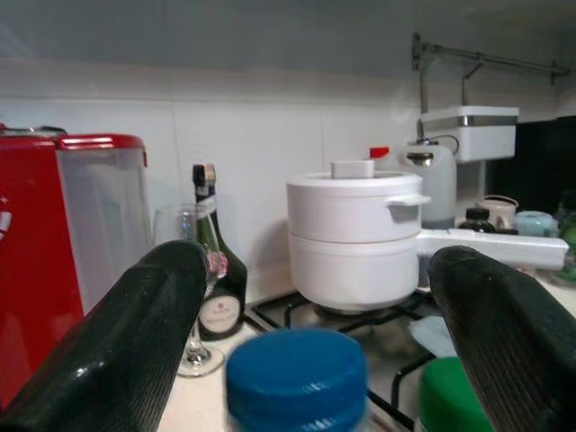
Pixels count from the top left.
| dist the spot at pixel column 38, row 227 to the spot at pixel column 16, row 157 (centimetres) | 5 |
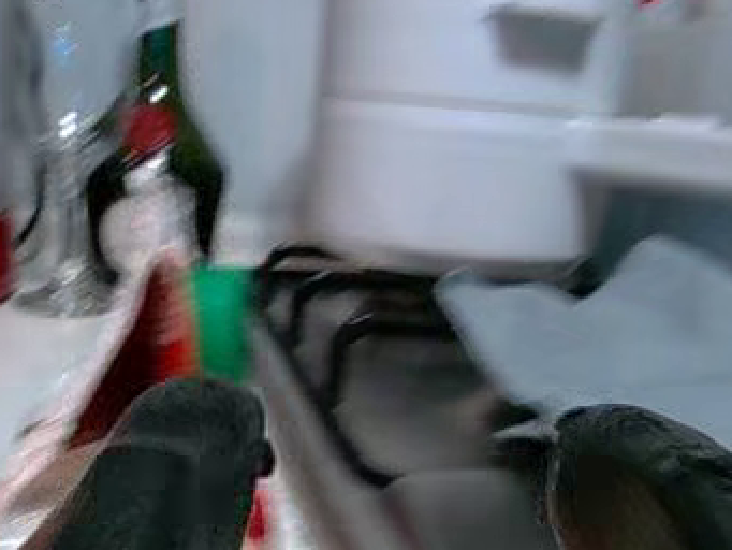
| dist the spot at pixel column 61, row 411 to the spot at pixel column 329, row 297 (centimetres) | 32 |
